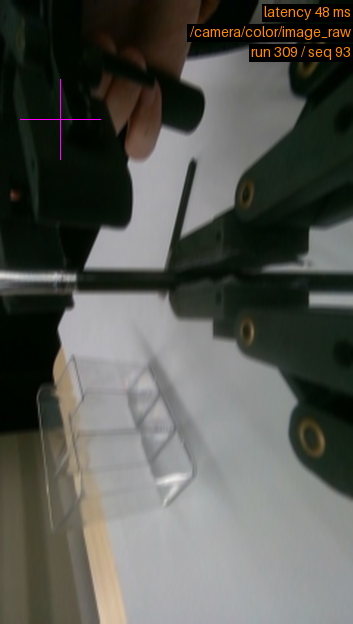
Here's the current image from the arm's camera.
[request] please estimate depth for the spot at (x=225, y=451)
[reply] ~24.5 cm
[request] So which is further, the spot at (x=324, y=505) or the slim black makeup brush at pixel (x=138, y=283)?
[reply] the spot at (x=324, y=505)
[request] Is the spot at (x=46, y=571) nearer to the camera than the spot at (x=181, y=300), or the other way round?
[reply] the spot at (x=181, y=300)
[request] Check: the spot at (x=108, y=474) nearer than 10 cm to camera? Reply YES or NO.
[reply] NO
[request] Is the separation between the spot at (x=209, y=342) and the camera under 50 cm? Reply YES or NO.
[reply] YES
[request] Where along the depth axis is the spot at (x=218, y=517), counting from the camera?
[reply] ~23.9 cm
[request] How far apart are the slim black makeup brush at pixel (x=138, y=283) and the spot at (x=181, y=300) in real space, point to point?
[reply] ~1.4 cm
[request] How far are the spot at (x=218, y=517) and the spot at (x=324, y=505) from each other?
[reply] ~8.8 cm
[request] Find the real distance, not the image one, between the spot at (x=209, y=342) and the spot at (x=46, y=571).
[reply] ~140.5 cm
